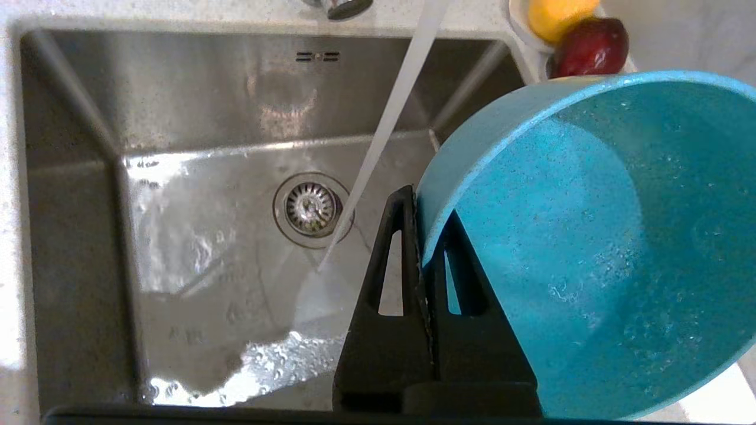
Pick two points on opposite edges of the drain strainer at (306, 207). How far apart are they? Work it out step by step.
Actual span ≈ 10.9 cm
Endpoints: (293, 240), (320, 173)
Apparent span = √((320 − 293)² + (240 − 173)²) = 72 px
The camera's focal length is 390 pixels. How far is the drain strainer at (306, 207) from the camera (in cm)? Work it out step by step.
Depth = focal length × actual span / apparent span = 390 × 10.9 / 72 = 59.0 cm
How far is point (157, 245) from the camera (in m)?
0.48
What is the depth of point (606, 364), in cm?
16.5
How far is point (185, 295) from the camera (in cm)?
47.1
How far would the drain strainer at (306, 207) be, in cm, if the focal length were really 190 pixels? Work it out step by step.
Depth = focal length × actual span / apparent span = 190 × 10.9 / 72 = 28.8 cm
